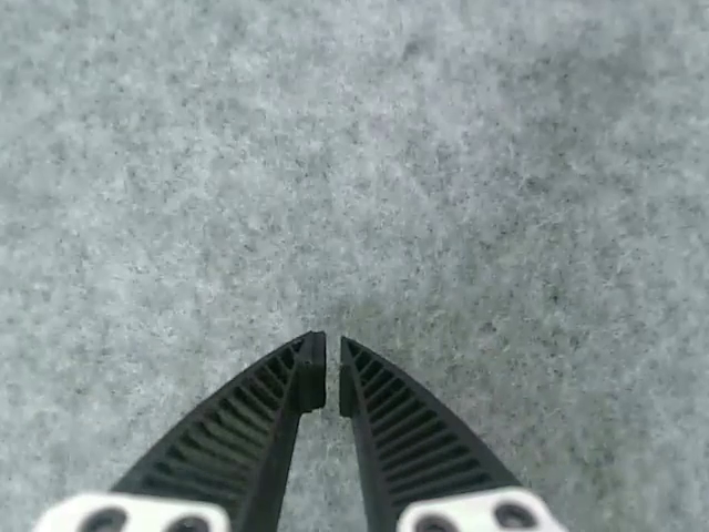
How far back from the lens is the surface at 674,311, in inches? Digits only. 5.5
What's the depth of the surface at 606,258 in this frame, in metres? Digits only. 0.142
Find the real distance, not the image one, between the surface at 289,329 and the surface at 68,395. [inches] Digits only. 2.4
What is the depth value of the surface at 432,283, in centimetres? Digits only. 14.0
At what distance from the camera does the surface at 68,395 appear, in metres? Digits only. 0.135
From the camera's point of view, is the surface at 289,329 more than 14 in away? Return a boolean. false
